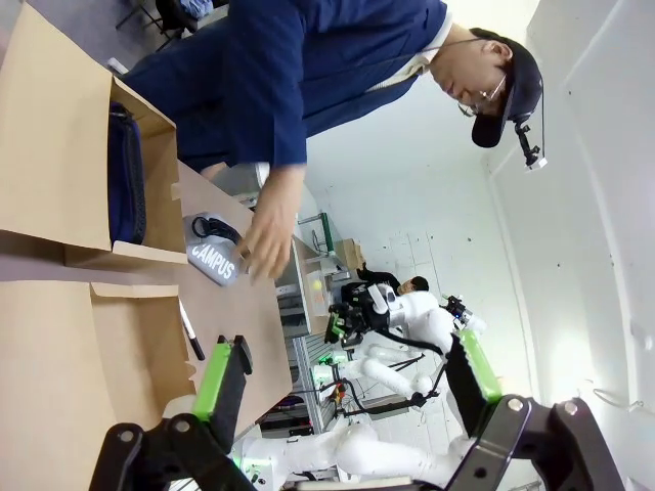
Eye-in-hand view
Operator: Of the spot at x=488, y=159 and the spot at x=118, y=89, which lies nearer to the camera?
Robot: the spot at x=118, y=89
Operator: what depth is the spot at x=546, y=368 at
(Unit: m)
Robot: about 2.69 meters
Operator: dist the spot at x=581, y=105 to the spot at x=279, y=474 in m?
Robot: about 2.44 meters
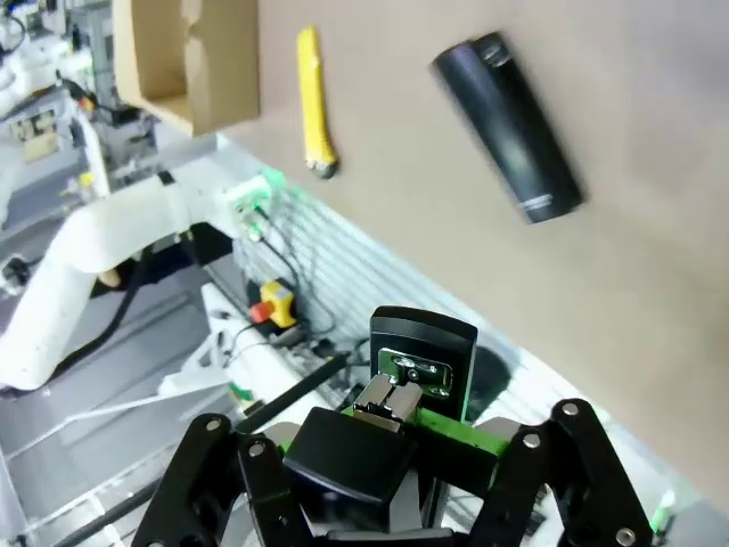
Operator: Of the spot at x=493, y=458 and the spot at x=381, y=86, which lies nearer to the camera?
Robot: the spot at x=493, y=458
Operator: what depth is the spot at x=452, y=23 at
(Unit: m)
Robot: about 0.24 meters
Operator: dist the spot at x=452, y=23 to the spot at x=493, y=458 in m?
Robot: about 0.26 meters
